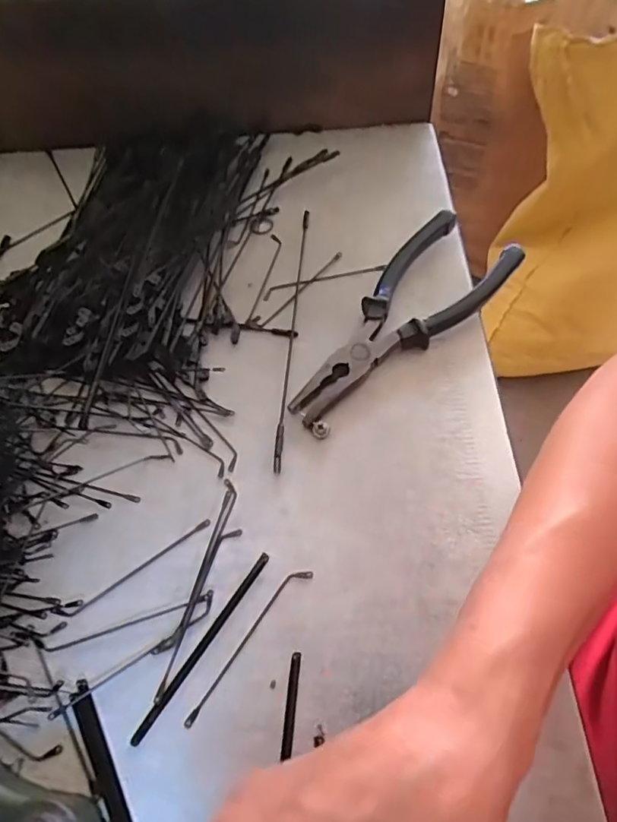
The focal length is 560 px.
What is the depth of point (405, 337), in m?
0.340
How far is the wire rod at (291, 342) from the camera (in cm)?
35.6
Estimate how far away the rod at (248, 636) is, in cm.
26.4
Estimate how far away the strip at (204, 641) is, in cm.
26.3
